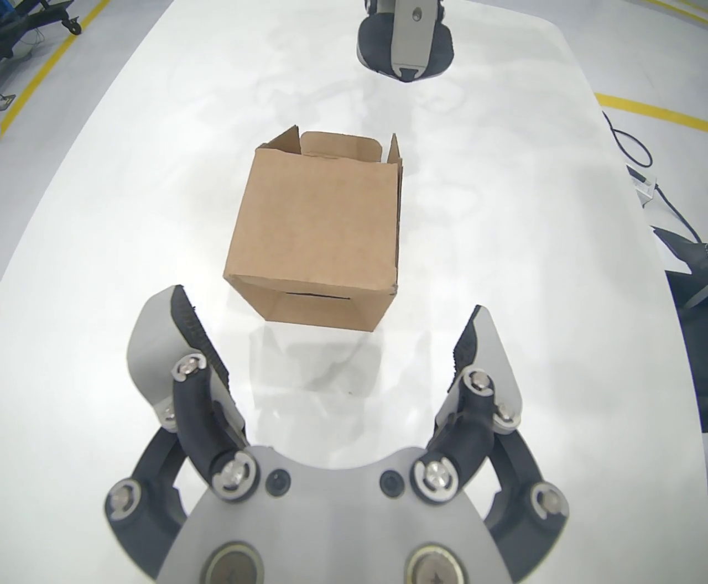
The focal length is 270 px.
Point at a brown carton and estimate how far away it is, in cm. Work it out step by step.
Position in the image: (313, 252)
Opposite edges: (236, 220), (398, 234)
Apparent size = sqrt((398 - 236)^2 + (234 - 220)^2) = 163 px
True size ≈ 7.9 cm
Depth = focal length * true size / apparent size = 270 * 7.9 / 163 = 13.1 cm
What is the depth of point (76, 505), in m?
0.147
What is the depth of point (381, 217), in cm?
13.2
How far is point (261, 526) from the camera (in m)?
0.051
